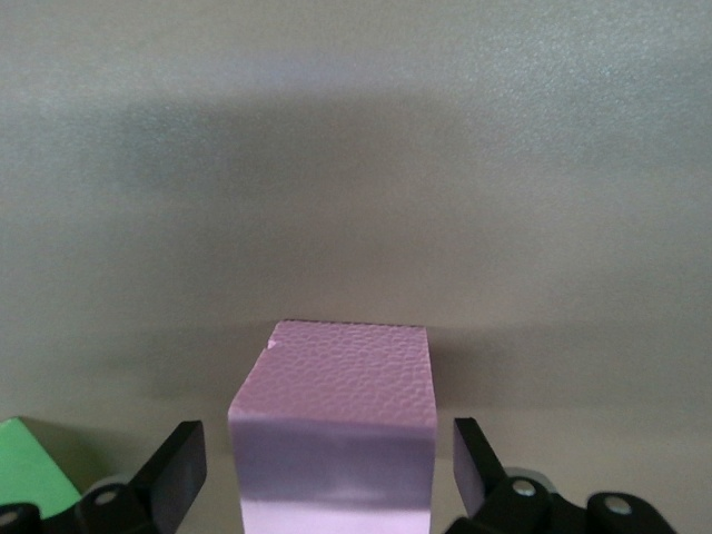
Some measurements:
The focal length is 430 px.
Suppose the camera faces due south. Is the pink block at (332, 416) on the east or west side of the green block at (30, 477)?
West
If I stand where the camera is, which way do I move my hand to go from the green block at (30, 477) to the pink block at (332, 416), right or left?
Right
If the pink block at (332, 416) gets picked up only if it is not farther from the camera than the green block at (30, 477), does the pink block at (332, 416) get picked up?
Yes
